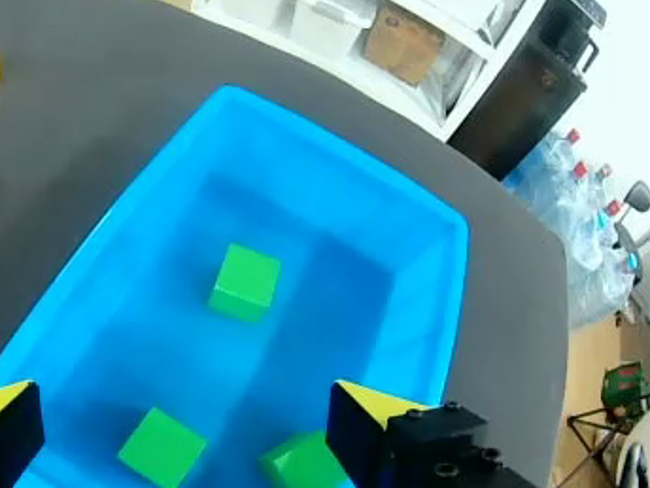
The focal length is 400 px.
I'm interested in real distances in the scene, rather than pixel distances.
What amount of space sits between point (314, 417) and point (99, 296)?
134 mm

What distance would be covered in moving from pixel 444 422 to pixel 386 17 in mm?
1566

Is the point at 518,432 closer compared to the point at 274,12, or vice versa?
the point at 518,432

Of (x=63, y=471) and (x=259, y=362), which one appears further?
(x=259, y=362)

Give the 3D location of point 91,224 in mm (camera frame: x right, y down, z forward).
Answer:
(-141, -13, 214)

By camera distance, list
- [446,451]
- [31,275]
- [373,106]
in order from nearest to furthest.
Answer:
[446,451] → [31,275] → [373,106]

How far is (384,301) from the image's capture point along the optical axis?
0.265 metres

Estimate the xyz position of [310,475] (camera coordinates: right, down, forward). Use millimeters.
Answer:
(0, 106, 164)

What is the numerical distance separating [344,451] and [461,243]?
6.01 inches

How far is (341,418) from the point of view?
113 millimetres

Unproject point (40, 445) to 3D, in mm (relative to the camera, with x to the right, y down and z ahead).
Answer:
(-86, 67, 93)

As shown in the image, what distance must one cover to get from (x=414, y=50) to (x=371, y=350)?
1.477m

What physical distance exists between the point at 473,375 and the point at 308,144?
0.205 meters

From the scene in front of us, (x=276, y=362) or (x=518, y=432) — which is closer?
(x=276, y=362)

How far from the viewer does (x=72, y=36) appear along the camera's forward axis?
287mm

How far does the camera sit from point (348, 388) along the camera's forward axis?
114 mm

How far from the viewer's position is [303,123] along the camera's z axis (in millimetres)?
222

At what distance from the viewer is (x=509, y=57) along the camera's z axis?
1244 mm

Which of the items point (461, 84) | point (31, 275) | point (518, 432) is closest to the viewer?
point (31, 275)

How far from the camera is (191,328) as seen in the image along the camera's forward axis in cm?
20.7

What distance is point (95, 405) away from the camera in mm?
166

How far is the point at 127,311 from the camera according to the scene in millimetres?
196

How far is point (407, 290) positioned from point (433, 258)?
27mm
